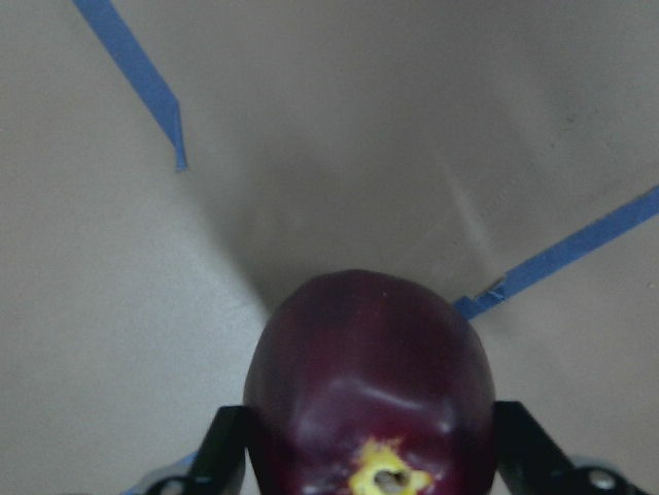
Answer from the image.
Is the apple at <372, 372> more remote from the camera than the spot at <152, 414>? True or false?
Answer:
false
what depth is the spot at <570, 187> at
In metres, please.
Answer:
about 0.168 m
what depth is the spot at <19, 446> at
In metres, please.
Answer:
about 0.195 m
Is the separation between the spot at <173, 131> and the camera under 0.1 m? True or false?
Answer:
false
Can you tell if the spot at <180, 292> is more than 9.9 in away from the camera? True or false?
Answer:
false
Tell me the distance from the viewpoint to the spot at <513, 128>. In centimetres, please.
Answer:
about 16.2 cm
